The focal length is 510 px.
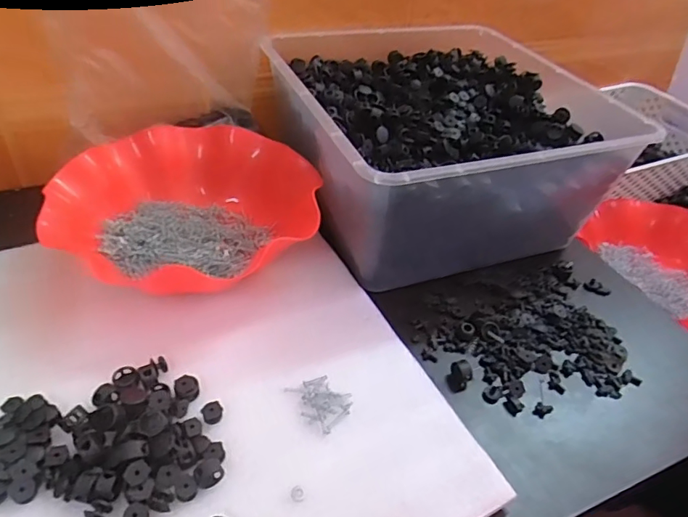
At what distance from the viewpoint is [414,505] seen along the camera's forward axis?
1.046 feet

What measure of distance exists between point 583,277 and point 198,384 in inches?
14.74

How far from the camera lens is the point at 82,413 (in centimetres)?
33.6

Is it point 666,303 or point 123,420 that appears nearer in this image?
point 123,420

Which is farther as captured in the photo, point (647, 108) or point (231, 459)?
point (647, 108)

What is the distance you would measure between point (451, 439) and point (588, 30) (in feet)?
2.56

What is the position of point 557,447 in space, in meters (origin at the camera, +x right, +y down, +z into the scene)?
(0.154, 0.136, 0.369)

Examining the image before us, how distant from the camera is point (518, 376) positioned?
0.41 m

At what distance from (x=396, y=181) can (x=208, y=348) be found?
18.9cm

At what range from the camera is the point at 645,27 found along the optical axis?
2.564ft

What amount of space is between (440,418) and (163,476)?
0.615 feet

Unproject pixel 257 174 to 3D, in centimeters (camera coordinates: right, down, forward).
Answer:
(-8.6, -8.4, 51.1)

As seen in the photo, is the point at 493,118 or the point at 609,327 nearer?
the point at 609,327

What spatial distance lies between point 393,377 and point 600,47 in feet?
2.43

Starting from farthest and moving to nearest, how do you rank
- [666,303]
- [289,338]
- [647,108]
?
1. [647,108]
2. [666,303]
3. [289,338]

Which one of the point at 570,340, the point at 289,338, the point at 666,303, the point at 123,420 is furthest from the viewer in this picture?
the point at 666,303

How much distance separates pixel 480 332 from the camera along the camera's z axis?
0.43 m

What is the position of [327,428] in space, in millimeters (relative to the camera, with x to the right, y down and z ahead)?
(-11, 117, 352)

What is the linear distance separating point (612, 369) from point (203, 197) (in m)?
0.41

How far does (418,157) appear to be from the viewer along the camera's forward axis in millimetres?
514

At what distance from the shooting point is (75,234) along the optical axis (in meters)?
0.45

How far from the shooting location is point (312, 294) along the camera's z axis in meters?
0.43

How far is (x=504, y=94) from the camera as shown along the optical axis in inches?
22.25
